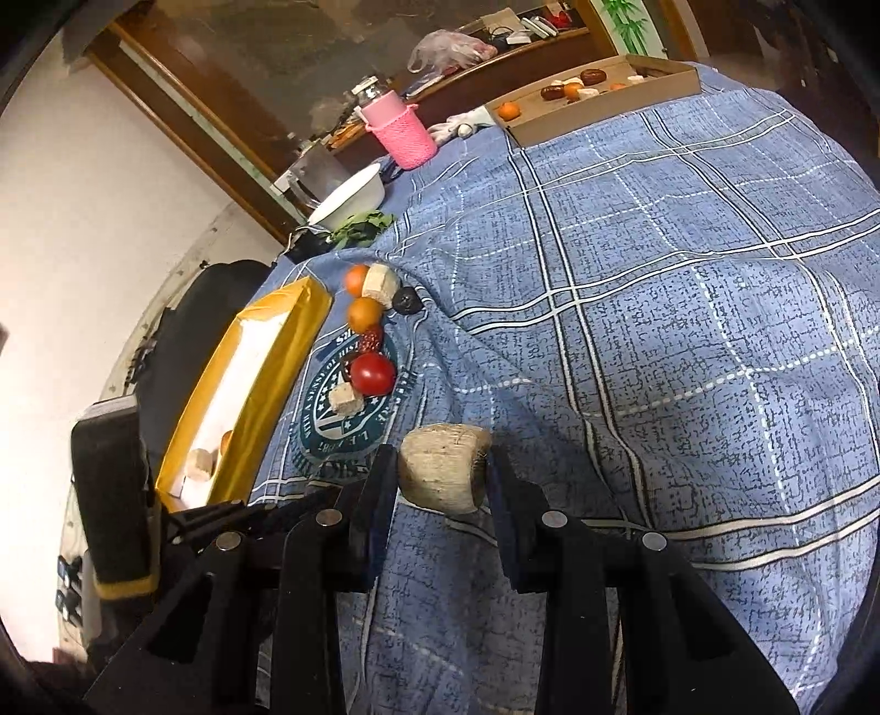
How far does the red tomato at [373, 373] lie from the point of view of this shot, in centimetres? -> 22.2cm
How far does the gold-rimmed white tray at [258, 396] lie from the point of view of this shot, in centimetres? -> 28.8cm
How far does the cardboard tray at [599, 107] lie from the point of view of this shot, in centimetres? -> 28.0cm
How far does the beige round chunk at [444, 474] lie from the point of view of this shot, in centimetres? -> 11.1cm
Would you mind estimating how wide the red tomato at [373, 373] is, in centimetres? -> 3.2cm
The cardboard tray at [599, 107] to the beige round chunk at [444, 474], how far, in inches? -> 16.9in
